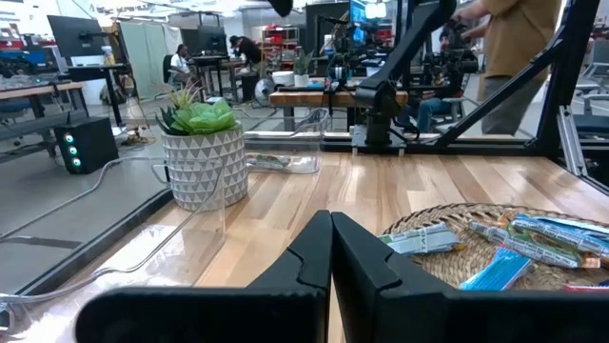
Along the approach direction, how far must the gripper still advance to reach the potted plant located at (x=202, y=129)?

Close to 36.2 centimeters.

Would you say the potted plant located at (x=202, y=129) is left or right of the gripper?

It's left for the potted plant located at (x=202, y=129).

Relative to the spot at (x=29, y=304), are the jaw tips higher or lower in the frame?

In the frame, the jaw tips appear higher than the spot at (x=29, y=304).

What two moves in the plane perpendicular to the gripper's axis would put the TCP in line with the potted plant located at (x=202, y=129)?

Shift 16.9 centimeters to the left and 3.9 centimeters down.

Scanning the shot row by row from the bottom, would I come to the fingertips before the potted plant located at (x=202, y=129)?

Yes.

